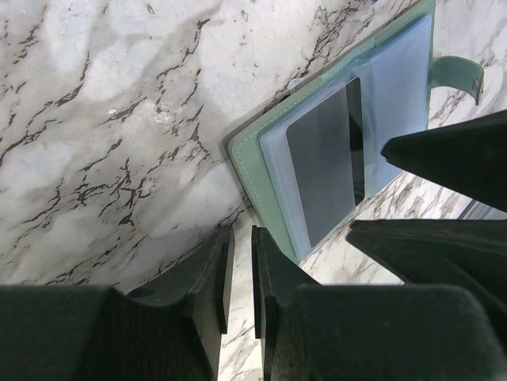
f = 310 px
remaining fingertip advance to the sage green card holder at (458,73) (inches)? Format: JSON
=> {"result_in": 4.3}
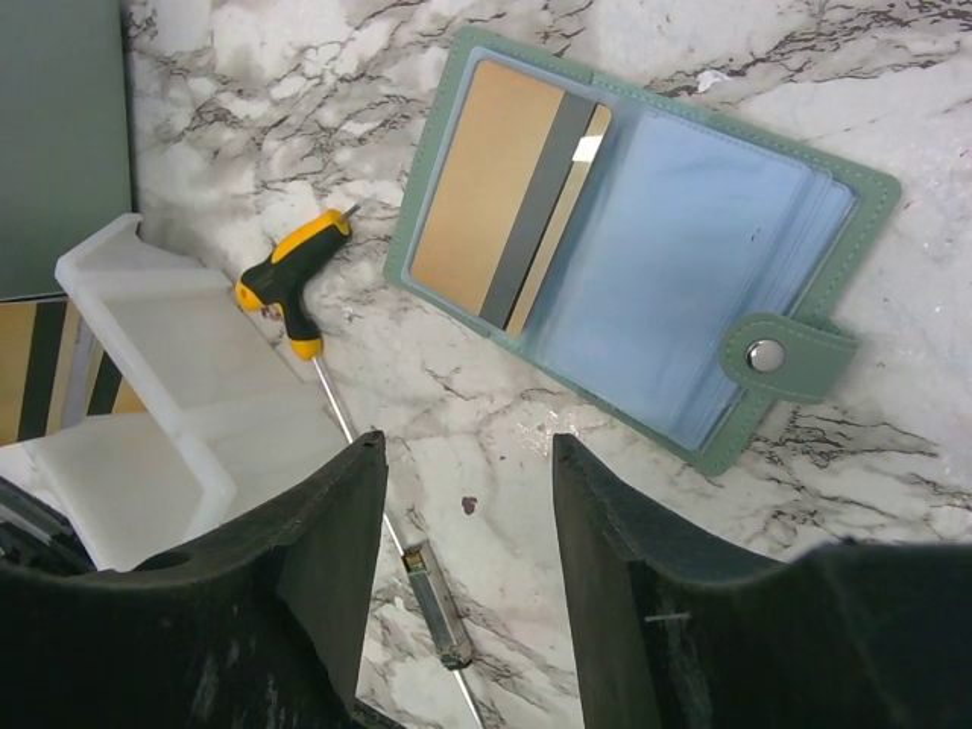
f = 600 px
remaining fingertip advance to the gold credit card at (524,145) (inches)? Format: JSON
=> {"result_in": 4.4}
